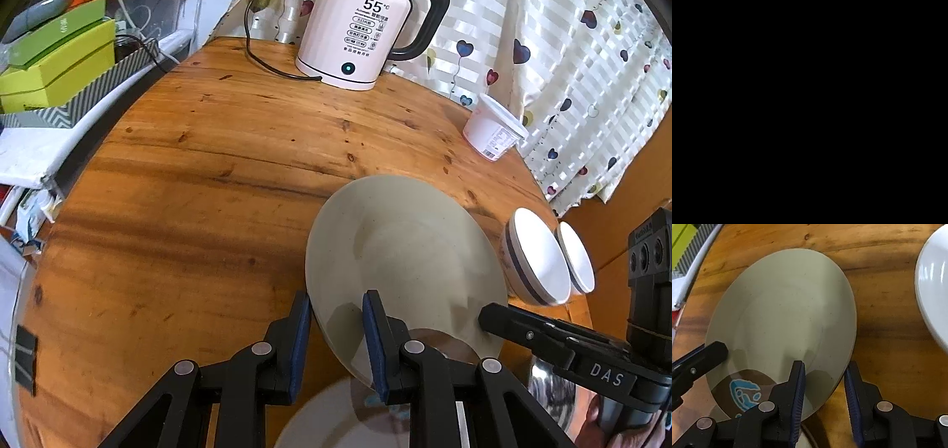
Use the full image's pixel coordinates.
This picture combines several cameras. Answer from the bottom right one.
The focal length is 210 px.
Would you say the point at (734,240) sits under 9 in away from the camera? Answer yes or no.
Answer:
no
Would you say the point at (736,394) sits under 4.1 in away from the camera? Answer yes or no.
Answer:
no
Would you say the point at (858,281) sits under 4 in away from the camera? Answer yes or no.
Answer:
no
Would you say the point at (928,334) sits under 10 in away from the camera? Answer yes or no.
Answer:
yes
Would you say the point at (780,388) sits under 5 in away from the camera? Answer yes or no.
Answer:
yes
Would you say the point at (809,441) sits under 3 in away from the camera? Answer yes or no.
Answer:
no
